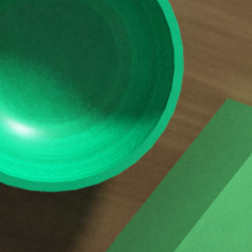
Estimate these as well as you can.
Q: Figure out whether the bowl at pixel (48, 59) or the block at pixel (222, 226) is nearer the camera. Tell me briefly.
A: the block
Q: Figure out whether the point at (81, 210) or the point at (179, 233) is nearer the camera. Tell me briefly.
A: the point at (179, 233)
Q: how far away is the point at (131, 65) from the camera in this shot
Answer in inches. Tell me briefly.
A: I'd say 8.5 in.
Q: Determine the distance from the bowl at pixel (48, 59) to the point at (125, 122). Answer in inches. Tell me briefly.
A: I'd say 1.3 in.
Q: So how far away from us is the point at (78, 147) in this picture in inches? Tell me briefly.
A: Approximately 8.4 in.
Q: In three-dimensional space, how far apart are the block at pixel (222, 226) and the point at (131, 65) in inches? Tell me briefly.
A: Roughly 2.6 in in a straight line.
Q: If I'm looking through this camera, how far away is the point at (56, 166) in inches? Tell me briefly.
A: Maybe 8.1 in.
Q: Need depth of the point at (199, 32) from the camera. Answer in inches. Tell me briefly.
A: That's 8.9 in.
